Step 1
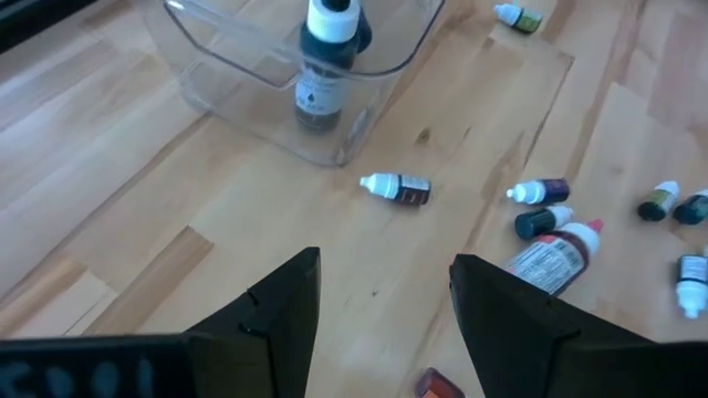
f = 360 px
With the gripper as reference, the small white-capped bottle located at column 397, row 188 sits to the right.
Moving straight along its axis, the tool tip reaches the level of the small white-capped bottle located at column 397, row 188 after 14 cm.
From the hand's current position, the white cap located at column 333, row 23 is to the left.
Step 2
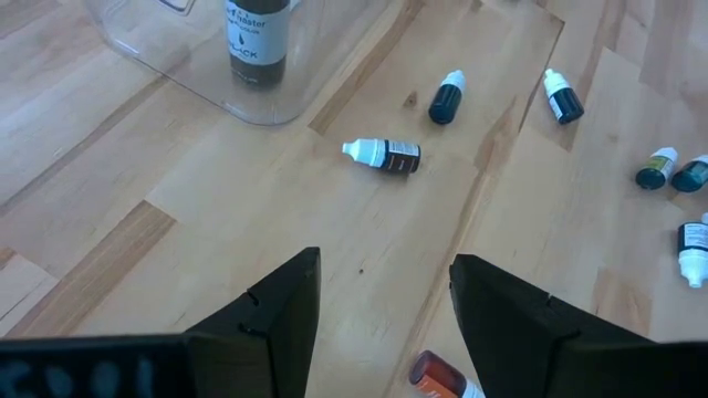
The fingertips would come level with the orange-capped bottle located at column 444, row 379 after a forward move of 4 cm.
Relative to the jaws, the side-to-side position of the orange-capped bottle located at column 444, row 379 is 3 cm right.
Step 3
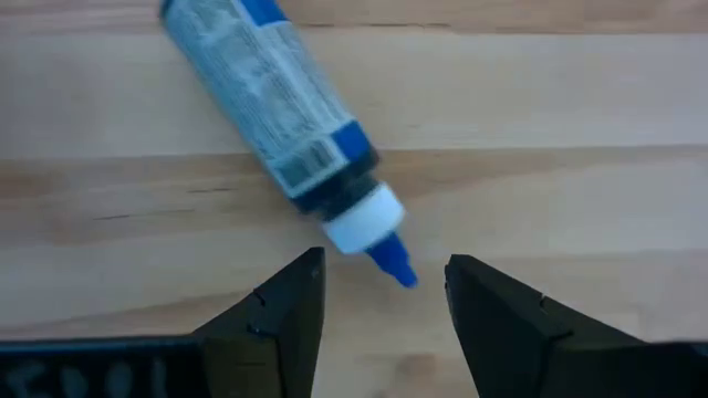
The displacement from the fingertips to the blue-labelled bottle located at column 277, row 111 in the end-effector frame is 3 cm left, 4 cm up and 1 cm forward.
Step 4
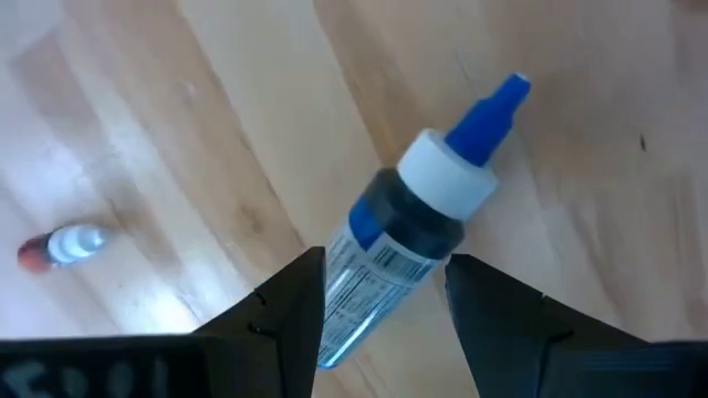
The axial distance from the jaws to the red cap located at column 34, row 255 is 6 cm.
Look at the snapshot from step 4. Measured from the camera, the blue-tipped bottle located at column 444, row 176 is 10 cm away.
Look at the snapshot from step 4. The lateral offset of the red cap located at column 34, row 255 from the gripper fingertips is 17 cm left.
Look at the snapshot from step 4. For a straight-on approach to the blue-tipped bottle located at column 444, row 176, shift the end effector 1 cm right and 3 cm up.
